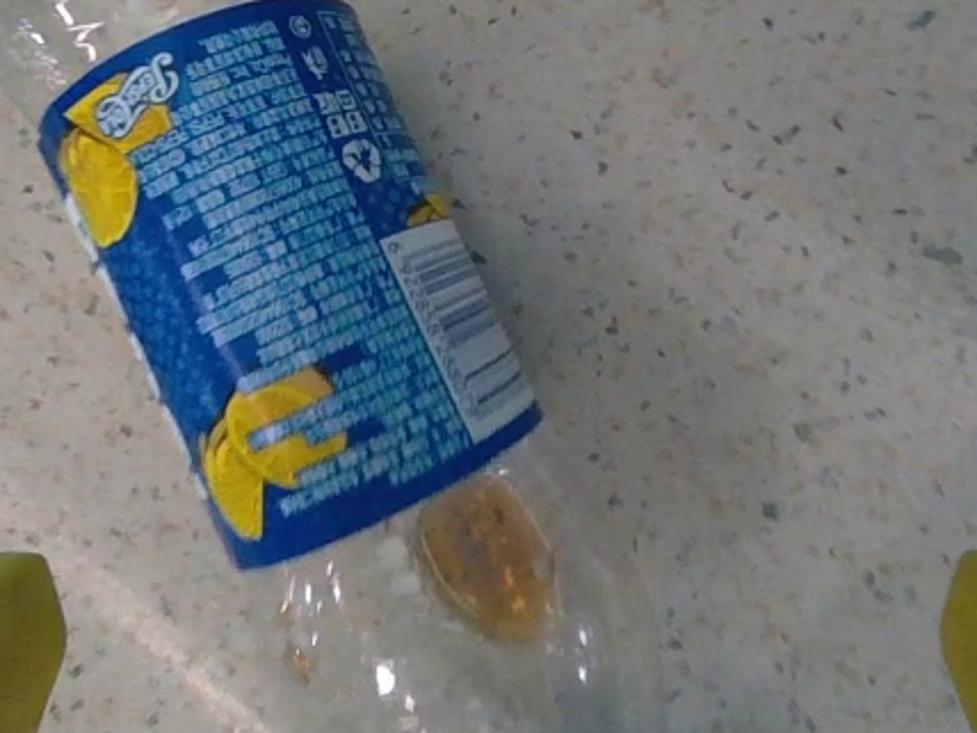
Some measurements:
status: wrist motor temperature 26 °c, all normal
<question>Which way should the end effector shift to line up with the blue-labelled bottle seen at <288, 277>, left or right?</question>
<answer>Left.</answer>
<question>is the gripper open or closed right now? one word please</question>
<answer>open</answer>
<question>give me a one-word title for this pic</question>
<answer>bottle</answer>
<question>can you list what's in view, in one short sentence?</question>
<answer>there's a clear plastic bottle with a blue label and a bit of brown liquid, a speckled countertop, and two yellowish gripper fingertips at the edges.</answer>
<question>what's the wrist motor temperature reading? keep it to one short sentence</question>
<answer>the wrist motor is at 26 °c.</answer>
<question>Work out how far the blue-labelled bottle seen at <288, 277> is from the camera's viewpoint. In millimeters, please.</question>
<answer>~126 mm.</answer>
